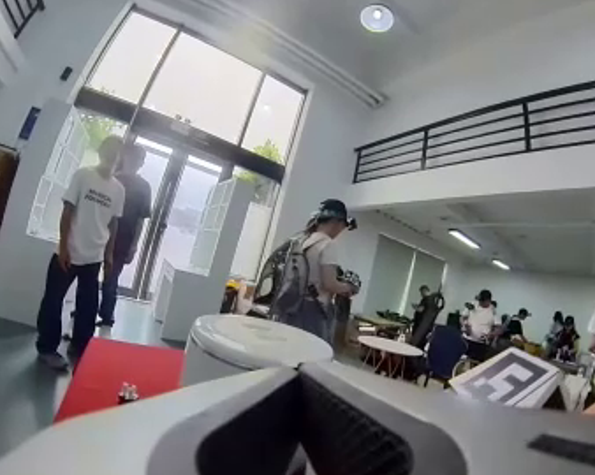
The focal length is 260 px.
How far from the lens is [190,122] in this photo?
3.236 metres

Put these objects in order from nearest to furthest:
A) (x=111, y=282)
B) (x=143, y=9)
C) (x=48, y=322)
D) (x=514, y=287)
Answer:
(x=48, y=322) → (x=111, y=282) → (x=143, y=9) → (x=514, y=287)

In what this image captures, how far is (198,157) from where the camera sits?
336.6 cm

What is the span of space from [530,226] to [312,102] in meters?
3.692

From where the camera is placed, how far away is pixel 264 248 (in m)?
3.733

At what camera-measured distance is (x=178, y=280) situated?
7.392ft

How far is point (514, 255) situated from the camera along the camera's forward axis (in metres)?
4.417

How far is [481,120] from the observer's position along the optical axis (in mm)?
2704

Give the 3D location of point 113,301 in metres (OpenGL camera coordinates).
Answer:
(-1.477, -0.520, -1.832)

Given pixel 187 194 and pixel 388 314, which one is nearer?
pixel 187 194

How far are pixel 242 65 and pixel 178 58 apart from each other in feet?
3.102

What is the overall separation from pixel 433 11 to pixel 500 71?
1.436 metres

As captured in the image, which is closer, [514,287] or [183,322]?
[183,322]

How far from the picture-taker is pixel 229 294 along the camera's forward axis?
3.207 m

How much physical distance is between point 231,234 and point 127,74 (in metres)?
2.614

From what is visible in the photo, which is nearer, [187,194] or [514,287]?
[187,194]

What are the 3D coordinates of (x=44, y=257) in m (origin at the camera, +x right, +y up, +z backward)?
(-1.915, -0.151, -1.535)

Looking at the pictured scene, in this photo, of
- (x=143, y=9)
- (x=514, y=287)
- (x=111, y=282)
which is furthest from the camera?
(x=514, y=287)

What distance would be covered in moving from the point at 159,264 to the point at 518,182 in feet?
13.485

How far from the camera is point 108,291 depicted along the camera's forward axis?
1.796 metres

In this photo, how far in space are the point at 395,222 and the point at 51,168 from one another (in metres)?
5.179

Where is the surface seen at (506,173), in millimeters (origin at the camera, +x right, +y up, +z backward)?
(2114, 651, -2283)

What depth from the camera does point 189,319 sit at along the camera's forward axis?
2.294 meters
